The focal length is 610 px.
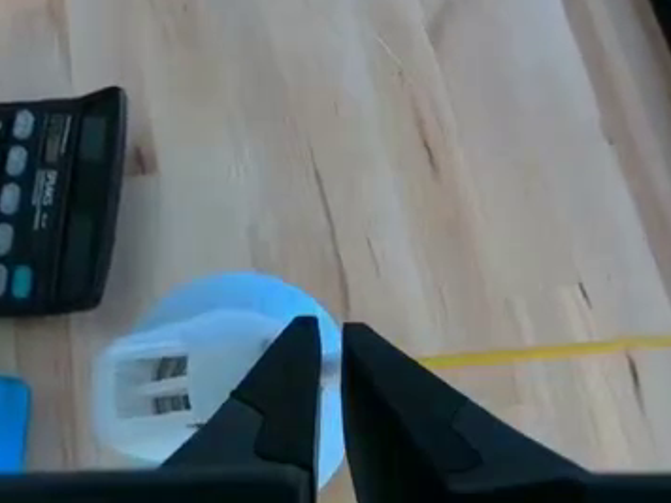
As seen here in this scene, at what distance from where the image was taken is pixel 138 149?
343 millimetres

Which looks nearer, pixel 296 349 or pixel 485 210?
pixel 296 349

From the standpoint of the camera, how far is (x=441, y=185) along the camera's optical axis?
351 mm

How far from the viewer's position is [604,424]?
1.063 feet

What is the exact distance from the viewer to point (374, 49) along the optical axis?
37.0 centimetres

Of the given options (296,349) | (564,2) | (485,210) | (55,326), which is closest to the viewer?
(296,349)

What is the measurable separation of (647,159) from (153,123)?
0.28 m

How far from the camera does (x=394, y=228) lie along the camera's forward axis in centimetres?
34.2

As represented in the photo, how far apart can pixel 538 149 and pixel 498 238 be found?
59 mm

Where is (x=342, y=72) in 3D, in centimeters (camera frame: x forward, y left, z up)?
(36.5, -0.3, 10.7)

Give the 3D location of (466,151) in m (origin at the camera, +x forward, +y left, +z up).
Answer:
(0.357, -0.074, 0.057)

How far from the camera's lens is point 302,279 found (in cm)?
33.1

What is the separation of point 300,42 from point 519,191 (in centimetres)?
15.6

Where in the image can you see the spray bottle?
(217, 368)

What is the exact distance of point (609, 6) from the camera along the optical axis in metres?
0.39

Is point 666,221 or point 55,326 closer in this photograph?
point 55,326

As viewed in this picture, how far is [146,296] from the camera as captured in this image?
32.2 cm

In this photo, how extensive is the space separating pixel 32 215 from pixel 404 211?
0.648 ft
